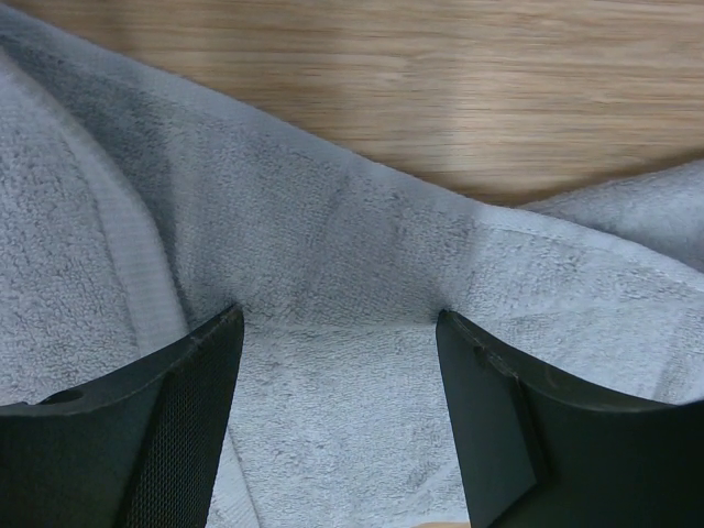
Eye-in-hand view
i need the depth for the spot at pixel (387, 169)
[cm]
14.1 cm.
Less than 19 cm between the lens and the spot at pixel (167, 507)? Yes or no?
Yes.
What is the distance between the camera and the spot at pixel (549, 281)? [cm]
16.5 cm.
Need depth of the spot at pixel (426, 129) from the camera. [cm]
13.8 cm.
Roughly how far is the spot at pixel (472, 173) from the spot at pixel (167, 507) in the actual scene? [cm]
12.7 cm.
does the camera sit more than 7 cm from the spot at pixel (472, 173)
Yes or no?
Yes.
